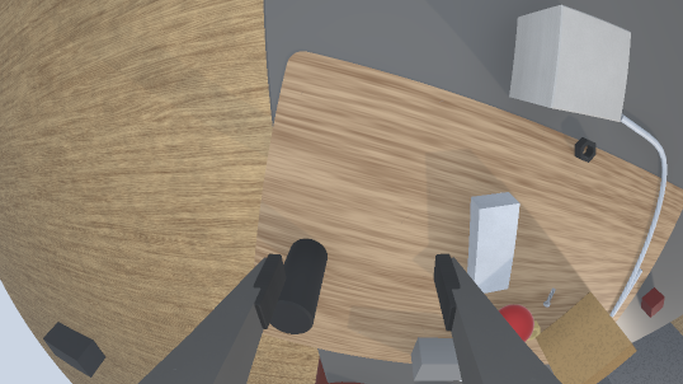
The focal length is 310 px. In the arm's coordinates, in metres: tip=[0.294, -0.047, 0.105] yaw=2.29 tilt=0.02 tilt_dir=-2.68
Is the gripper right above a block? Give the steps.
Block: at (491, 240)
Spot straight below the gripper: (362, 205)
Gap right in the picture ≈ 0.088 m
Gap up in the picture ≈ -0.021 m
Picture right, in the arm's axes = (cos(yaw), sin(yaw)) = (cos(2.29), sin(2.29)) = (-0.659, 0.752)
Picture up, in the arm's axes = (-sin(yaw), cos(yaw)) = (-0.752, -0.659)
Move = gap right × picture right + gap up × picture up = 0.088 × (-0.659, 0.752) + (-0.021) × (-0.752, -0.659) = (-0.042, 0.080) m
New position = tip + move = (0.294, -0.047) + (-0.042, 0.080) = (0.252, 0.033) m
Length of the move = √((-0.042)² + 0.080²) = 0.090 m
Lined up (within 0.02 m)? 0.090 ≥ 0.02, so no
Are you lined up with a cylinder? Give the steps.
Cylinder: at (300, 288)
Spot straight below the gripper: (362, 205)
Gap right in the picture ≈ -0.036 m
Gap up in the picture ≈ -0.027 m
Picture right, in the arm's axes = (cos(yaw), sin(yaw)) = (cos(2.29), sin(2.29)) = (-0.659, 0.752)
Picture up, in the arm's axes = (-sin(yaw), cos(yaw)) = (-0.752, -0.659)
Move = gap right × picture right + gap up × picture up = -0.036 × (-0.659, 0.752) + (-0.027) × (-0.752, -0.659) = (0.044, -0.009) m
New position = tip + move = (0.294, -0.047) + (0.044, -0.009) = (0.338, -0.056) m
Length of the move = √(0.044² + (-0.009)²) = 0.045 m
Lined up (within 0.02 m)? 0.045 ≥ 0.02, so no
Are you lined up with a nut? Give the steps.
Nut: at (588, 151)
Spot straight below the gripper: (362, 205)
Gap right in the picture ≈ 0.173 m
Gap up in the picture ≈ 0.036 m
Picture right, in the arm's axes = (cos(yaw), sin(yaw)) = (cos(2.29), sin(2.29)) = (-0.659, 0.752)
Picture up, in the arm's axes = (-sin(yaw), cos(yaw)) = (-0.752, -0.659)
Move = gap right × picture right + gap up × picture up = 0.173 × (-0.659, 0.752) + 0.036 × (-0.752, -0.659) = (-0.141, 0.106) m
New position = tip + move = (0.294, -0.047) + (-0.141, 0.106) = (0.153, 0.059) m
Length of the move = √((-0.141)² + 0.106²) = 0.176 m
Lined up (within 0.02 m)? 0.176 ≥ 0.02, so no
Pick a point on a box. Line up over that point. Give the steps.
Box: at (584, 346)
Spot straight below the gripper: (362, 205)
Gap right in the picture ≈ 0.202 m
Gap up in the picture ≈ -0.141 m
Picture right, in the arm's axes = (cos(yaw), sin(yaw)) = (cos(2.29), sin(2.29)) = (-0.659, 0.752)
Picture up, in the arm's axes = (-sin(yaw), cos(yaw)) = (-0.752, -0.659)
Move = gap right × picture right + gap up × picture up = 0.202 × (-0.659, 0.752) + (-0.141) × (-0.752, -0.659) = (-0.027, 0.245) m
New position = tip + move = (0.294, -0.047) + (-0.027, 0.245) = (0.267, 0.198) m
Length of the move = √((-0.027)² + 0.245²) = 0.246 m
Already lined up (within 0.02 m)? 0.246 ≥ 0.02, so no
